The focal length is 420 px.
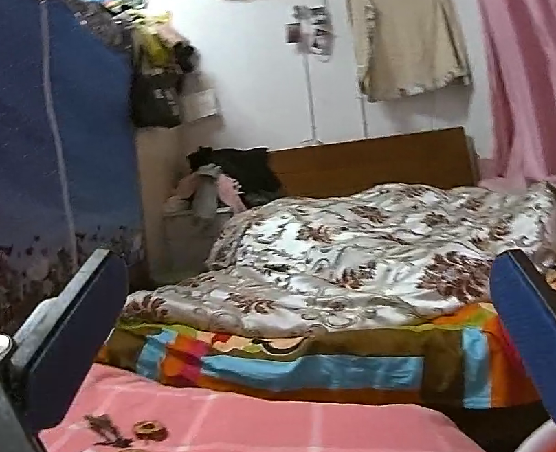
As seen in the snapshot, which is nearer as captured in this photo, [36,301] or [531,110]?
[36,301]

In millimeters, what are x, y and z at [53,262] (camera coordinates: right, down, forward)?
(-743, 156, 1273)

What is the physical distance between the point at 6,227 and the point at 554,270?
4.757 feet

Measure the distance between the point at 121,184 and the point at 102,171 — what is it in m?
0.176

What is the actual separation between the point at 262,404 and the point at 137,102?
1989 mm

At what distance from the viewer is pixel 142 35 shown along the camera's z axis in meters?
2.202

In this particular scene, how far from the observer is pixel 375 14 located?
98.50 inches

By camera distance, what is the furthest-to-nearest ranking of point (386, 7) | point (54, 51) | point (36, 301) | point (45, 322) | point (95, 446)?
point (386, 7)
point (54, 51)
point (36, 301)
point (95, 446)
point (45, 322)

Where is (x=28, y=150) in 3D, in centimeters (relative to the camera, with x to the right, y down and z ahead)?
(-82.1, -20.6, 119.6)

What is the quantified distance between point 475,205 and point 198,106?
1975mm

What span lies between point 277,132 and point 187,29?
1046 mm

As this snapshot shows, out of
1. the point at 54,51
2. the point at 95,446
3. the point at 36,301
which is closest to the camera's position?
the point at 95,446

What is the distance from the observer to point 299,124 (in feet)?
9.054

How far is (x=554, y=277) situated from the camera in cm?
75.6

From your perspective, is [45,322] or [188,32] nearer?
[45,322]

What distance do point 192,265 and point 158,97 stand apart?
955mm

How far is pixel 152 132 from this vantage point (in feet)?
7.793

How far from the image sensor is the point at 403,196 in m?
1.782

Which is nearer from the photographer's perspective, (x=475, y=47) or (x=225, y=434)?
(x=225, y=434)

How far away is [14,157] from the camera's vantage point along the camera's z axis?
1.127 meters

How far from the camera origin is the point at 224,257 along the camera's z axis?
179.5 cm

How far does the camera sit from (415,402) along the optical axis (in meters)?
0.646

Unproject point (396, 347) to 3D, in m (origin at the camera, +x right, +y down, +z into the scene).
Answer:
(0.196, 0.215, 0.682)
